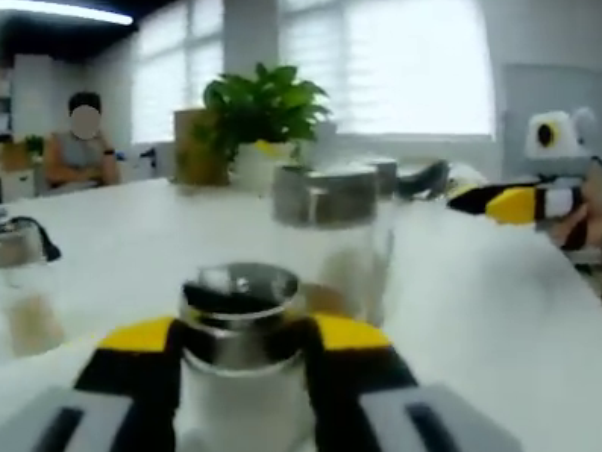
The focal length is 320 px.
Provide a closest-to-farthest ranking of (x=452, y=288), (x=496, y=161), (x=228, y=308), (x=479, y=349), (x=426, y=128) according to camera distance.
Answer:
1. (x=228, y=308)
2. (x=479, y=349)
3. (x=452, y=288)
4. (x=496, y=161)
5. (x=426, y=128)

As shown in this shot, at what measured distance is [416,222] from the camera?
1.697 feet

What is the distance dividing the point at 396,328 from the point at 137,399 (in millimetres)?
200

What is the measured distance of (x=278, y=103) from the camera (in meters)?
0.819

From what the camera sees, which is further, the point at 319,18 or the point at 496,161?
the point at 319,18

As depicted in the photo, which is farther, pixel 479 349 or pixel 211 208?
pixel 211 208

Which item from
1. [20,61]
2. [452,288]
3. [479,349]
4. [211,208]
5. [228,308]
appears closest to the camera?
[228,308]

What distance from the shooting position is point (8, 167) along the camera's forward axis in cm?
172.0

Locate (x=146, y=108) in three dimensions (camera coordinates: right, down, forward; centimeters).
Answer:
(-196.6, -148.8, 349.5)

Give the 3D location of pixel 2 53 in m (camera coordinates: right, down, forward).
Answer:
(-4.356, -2.422, 2.533)

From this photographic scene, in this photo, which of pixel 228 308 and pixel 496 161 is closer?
pixel 228 308

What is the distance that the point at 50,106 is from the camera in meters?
3.492

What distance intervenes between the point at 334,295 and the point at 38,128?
5.264 metres

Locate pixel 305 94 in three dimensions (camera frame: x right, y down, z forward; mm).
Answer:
(20, -352, 806)

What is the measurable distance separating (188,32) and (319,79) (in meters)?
1.808

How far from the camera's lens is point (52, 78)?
11.212 feet

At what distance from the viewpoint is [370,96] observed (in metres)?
2.224

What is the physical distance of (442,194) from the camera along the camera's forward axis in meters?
0.693

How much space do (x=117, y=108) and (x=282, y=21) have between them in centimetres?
291.2

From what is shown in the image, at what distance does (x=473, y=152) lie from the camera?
195.3 cm

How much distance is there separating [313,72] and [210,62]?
124.4 cm

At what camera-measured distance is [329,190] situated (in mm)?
142

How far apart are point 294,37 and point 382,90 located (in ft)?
3.032
